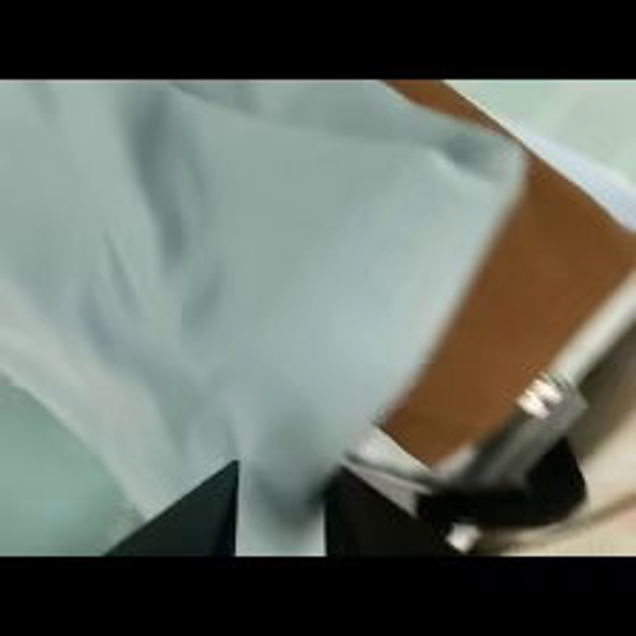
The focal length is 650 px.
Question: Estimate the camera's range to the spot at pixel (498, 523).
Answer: Roughly 499 millimeters.

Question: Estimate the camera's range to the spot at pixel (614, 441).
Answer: Roughly 471 millimeters.

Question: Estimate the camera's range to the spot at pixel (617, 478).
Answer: Roughly 486 millimeters.

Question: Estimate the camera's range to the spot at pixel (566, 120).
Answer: Roughly 375 millimeters.

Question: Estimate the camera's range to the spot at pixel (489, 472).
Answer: Roughly 478 millimeters.

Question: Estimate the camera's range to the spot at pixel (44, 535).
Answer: Roughly 510 millimeters.

